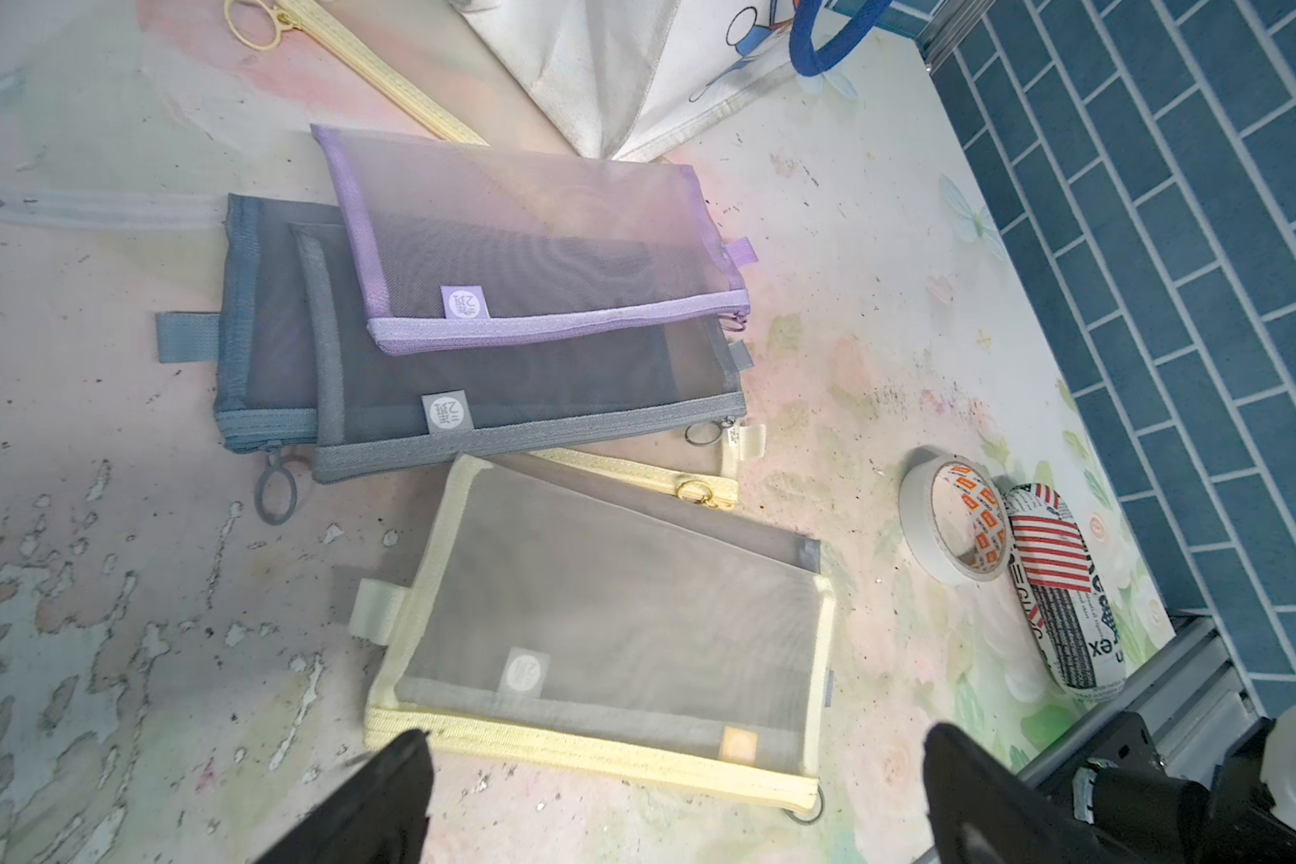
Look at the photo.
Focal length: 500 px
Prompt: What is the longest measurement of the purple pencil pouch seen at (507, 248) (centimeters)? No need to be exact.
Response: 22 cm

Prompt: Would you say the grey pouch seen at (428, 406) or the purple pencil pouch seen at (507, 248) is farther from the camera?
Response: the purple pencil pouch

